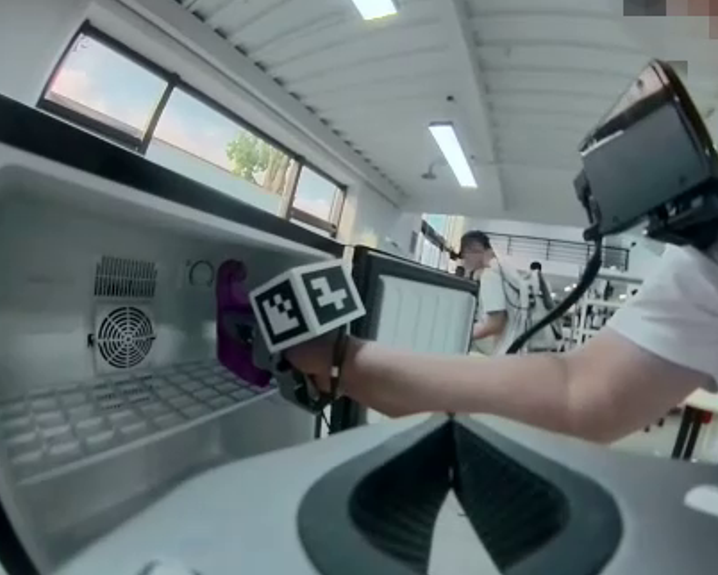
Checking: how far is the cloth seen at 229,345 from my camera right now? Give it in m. Approximately 0.356 metres.
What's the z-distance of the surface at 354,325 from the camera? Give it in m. Approximately 0.364 metres.
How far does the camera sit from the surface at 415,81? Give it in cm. Approximately 180.3 centimetres.
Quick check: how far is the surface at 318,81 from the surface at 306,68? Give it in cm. Approximately 17.1 centimetres.
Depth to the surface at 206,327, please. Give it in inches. Approximately 16.5 inches.
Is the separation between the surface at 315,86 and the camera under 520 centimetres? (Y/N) Y.
